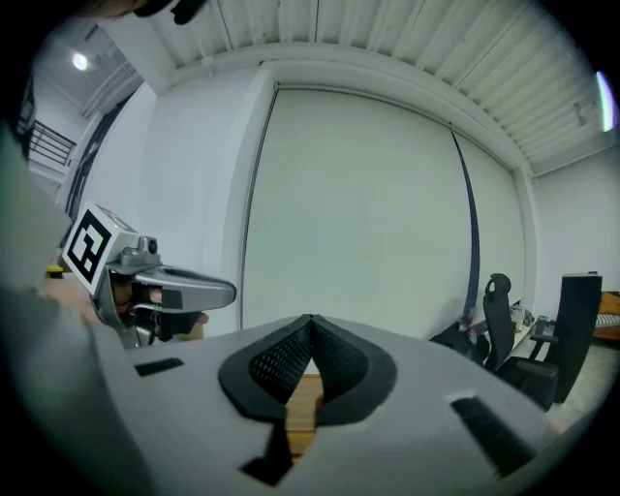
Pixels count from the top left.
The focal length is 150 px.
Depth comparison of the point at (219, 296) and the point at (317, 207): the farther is the point at (317, 207).
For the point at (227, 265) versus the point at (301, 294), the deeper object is the point at (301, 294).
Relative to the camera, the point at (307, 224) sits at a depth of 77.2 centimeters.
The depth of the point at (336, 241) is 77.8 centimeters.
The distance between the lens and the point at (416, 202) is 84.9 centimeters.
